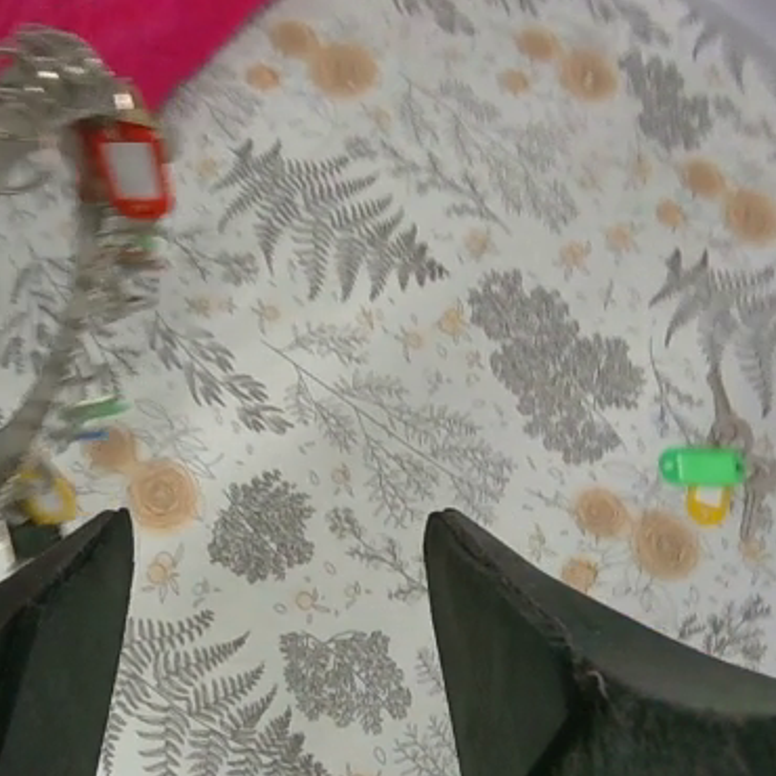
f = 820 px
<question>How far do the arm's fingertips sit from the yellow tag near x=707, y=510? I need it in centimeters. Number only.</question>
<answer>41.0</answer>
